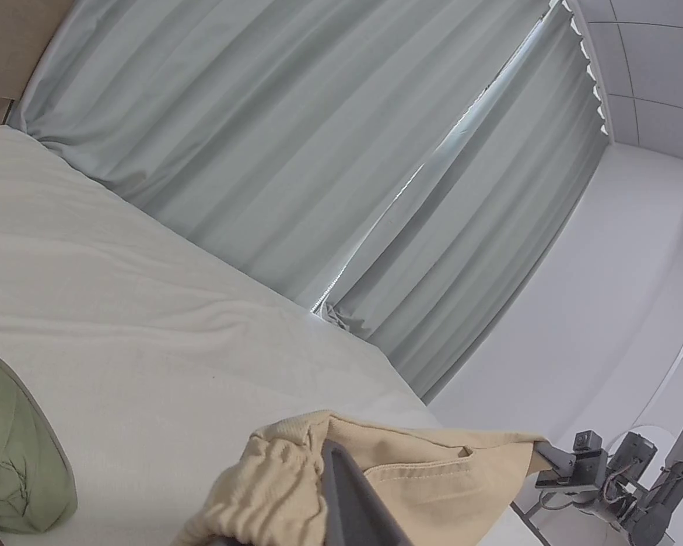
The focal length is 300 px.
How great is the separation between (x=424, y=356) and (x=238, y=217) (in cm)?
146.6

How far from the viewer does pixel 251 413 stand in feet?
1.501

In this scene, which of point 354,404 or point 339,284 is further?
point 339,284

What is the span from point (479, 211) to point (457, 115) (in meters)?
0.566

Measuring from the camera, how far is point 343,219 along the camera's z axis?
1.297m

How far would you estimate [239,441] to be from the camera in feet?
1.249

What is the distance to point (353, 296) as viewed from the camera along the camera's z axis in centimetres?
151.5

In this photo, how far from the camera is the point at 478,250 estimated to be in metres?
1.807

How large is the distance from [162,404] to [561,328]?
2.431m

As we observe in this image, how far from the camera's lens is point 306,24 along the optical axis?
2.945 ft

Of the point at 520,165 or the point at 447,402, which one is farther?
the point at 447,402

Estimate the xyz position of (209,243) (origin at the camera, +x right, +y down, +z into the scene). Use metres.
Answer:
(-0.505, -0.116, 1.090)

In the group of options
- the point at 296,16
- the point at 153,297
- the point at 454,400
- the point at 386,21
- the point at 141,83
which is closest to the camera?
the point at 153,297

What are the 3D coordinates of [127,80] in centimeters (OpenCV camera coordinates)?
(-66.0, -63.2, 72.3)

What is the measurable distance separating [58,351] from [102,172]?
81.0 cm

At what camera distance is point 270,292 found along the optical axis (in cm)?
120.3

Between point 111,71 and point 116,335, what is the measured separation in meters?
0.897

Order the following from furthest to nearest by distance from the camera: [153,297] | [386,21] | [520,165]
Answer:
[520,165]
[386,21]
[153,297]

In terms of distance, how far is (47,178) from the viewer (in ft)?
1.772

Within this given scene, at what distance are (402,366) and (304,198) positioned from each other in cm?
123.4

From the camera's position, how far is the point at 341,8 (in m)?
0.928

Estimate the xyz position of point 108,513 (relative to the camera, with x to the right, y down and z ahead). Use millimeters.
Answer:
(-200, 213, 170)

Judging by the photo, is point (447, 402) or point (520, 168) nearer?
point (520, 168)
